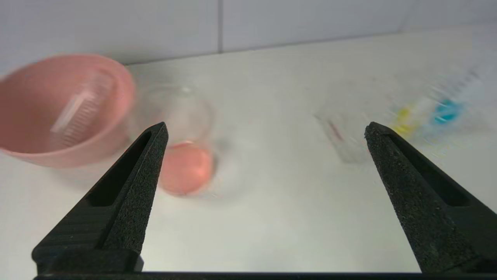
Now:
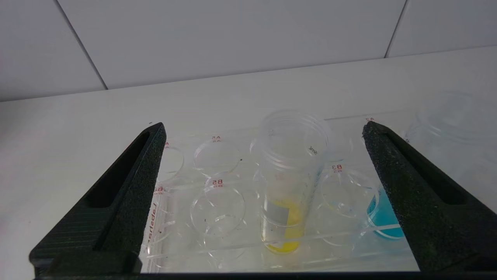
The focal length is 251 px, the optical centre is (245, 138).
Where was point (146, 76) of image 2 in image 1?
[253, 42]
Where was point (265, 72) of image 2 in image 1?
[330, 39]
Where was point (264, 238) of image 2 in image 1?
hidden
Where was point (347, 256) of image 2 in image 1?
[422, 135]
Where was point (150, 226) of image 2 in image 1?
[321, 133]
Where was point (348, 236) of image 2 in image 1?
[420, 127]
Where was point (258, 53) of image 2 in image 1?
[331, 25]
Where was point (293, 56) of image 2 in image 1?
[350, 28]
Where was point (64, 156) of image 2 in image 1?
[232, 101]
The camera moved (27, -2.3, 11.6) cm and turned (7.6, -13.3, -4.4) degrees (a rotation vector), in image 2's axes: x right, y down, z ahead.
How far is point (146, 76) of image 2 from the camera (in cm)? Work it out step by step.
In image 1: (253, 42)
Lens distortion: small
With the camera's turn undone = (253, 42) rotated by (-7.6, 13.3, 4.4) degrees = (317, 79)
Parallax in x = 317 - 146 = 171 px
Pixels from centre = 317 - 245 = 72 px
Depth = (focal length × move right - pixels from centre × move ahead) / parallax = (251 × 27 - 72 × 11.6) / 171 = (6777 - 835.2) / 171 = 5941.8 / 171 = 34.7 cm
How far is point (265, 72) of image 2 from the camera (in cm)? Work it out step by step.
In image 1: (330, 39)
Lens distortion: small
With the camera's turn undone = (330, 39) rotated by (-7.6, 13.3, 4.4) degrees = (403, 76)
Parallax in x = 403 - 265 = 138 px
Pixels from centre = 403 - 245 = 158 px
Depth = (focal length × move right - pixels from centre × move ahead) / parallax = (251 × 27 - 158 × 11.6) / 138 = (6777 - 1832.8) / 138 = 4944.2 / 138 = 35.8 cm
